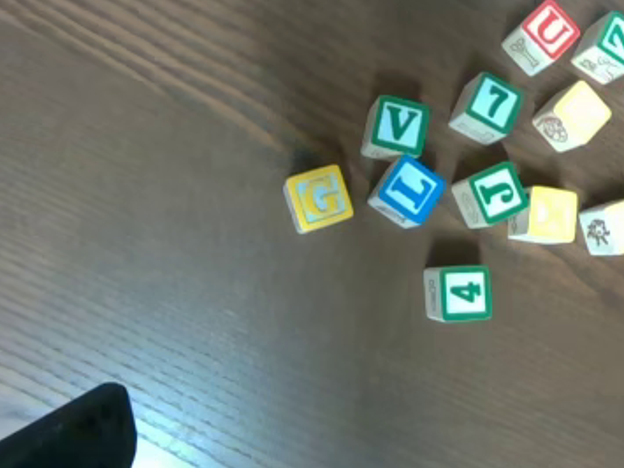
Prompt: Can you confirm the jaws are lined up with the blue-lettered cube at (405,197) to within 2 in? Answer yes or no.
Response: no

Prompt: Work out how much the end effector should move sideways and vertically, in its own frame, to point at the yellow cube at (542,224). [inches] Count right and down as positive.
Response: [3.7, 3.2]

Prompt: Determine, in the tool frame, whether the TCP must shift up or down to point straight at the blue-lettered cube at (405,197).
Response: down

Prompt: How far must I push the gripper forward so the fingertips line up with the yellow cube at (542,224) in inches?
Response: 9.1

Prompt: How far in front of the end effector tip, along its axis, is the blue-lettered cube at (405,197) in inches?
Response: 8.7

